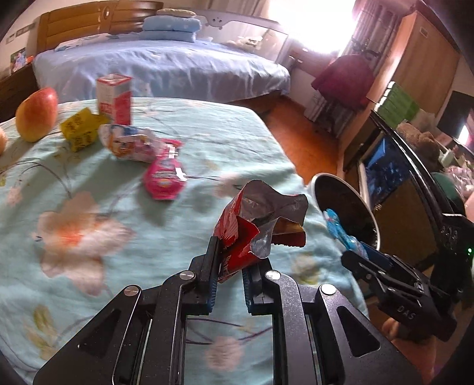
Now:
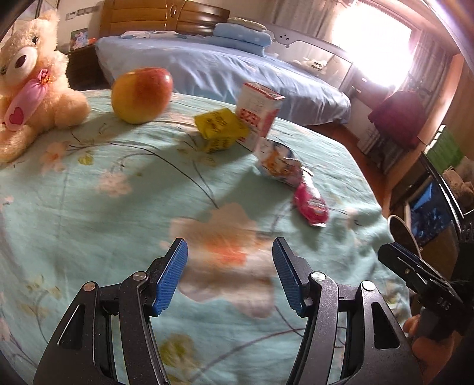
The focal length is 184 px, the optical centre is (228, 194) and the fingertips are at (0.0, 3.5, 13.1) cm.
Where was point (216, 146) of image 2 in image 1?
[81, 144]
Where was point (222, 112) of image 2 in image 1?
[82, 113]
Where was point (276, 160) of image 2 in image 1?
[112, 141]
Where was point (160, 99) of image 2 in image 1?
[44, 116]
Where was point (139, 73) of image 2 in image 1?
[27, 101]
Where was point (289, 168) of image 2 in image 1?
[127, 145]
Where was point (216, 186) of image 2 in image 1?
[75, 180]
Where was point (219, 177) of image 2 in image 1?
[79, 171]
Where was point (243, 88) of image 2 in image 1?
[97, 84]
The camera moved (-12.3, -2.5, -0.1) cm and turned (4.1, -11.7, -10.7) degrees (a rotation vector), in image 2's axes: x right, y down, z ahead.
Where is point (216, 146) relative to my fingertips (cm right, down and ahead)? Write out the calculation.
Match in image 1: (81, 144)
Lens distortion: too large to triangulate
Depth by eye ~ 21.4 cm
Right of the camera ~ -1.4 cm
Down from the camera ~ -5.8 cm
From the fingertips = (right, down, depth) - fingertips = (-1.4, -5.8, 21.4) - (0.0, 3.5, 13.1) = (-1.4, -9.3, 8.3) cm
Is that point where the fingertips would close? no
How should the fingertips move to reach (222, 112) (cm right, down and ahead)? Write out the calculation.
Match in image 1: (82, 113)
Lens distortion: too large to triangulate
Depth by eye ~ 20.2 cm
Right of the camera ~ -0.6 cm
Down from the camera ~ -9.7 cm
From the fingertips = (right, down, depth) - fingertips = (-0.6, -9.7, 20.2) - (0.0, 3.5, 13.1) = (-0.6, -13.2, 7.1) cm
Is that point where the fingertips would close? no
